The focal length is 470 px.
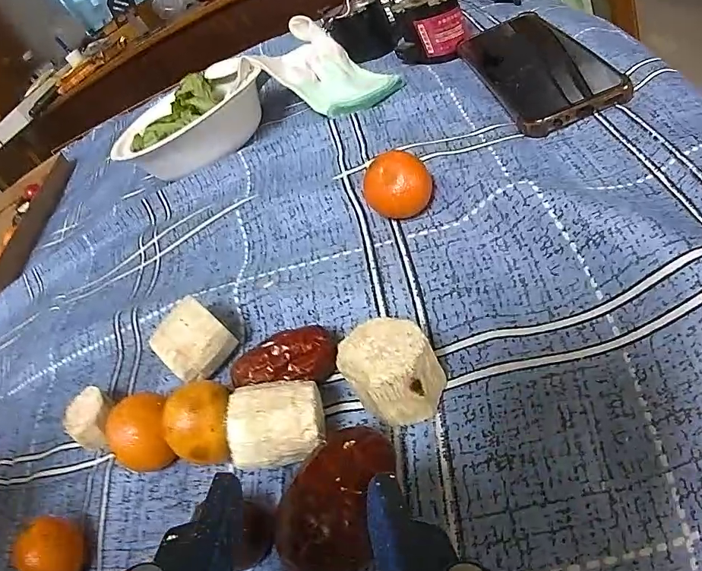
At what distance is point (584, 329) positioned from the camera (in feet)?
0.513

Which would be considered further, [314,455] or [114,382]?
[114,382]

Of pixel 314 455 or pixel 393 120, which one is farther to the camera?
pixel 393 120

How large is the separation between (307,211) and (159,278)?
4.30 inches

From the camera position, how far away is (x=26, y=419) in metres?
0.249

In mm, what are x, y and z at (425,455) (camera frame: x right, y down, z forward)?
(26, 56, 149)

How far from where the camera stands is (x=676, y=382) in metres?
0.125

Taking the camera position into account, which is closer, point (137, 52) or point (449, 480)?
point (449, 480)

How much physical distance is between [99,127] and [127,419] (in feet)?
2.189

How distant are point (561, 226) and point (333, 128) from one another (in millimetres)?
194

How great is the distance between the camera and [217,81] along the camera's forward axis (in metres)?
0.386

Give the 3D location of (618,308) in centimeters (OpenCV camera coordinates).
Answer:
(9.9, 0.5, 15.2)

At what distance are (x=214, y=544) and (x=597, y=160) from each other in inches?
9.30

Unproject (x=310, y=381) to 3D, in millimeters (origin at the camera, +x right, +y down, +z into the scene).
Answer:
(-16, 37, 176)

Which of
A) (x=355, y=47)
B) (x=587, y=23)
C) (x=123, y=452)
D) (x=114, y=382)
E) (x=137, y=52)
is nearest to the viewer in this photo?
(x=123, y=452)

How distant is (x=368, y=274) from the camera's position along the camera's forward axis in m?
0.215

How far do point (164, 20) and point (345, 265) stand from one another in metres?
0.940

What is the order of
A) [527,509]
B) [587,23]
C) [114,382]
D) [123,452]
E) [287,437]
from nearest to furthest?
1. [527,509]
2. [287,437]
3. [123,452]
4. [114,382]
5. [587,23]

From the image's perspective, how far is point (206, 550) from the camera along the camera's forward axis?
0.079 meters

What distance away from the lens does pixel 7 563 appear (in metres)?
0.172

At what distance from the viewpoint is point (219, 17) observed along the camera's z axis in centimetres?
71.5

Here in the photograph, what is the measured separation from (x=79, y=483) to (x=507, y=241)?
241mm

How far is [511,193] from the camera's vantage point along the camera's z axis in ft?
0.653
